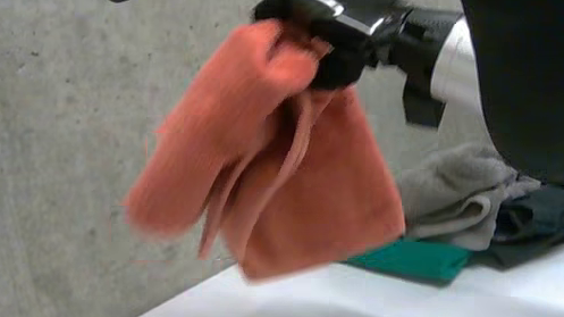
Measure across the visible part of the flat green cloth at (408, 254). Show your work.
Actual size ≈ 5.3 cm
Opposite edges: (405, 278), (410, 241)
Size in the image = √((410 - 405)² + (278 - 241)²) = 37 px
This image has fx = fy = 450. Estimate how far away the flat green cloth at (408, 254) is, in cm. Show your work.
Depth = focal length · actual size / size in the image = 450 · 5.3 / 37 = 64.5 cm
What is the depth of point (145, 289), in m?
0.71
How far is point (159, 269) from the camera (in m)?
0.73
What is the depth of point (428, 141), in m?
1.32
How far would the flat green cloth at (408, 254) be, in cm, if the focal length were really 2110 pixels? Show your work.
Depth = focal length · actual size / size in the image = 2110 · 5.3 / 37 = 302.2 cm
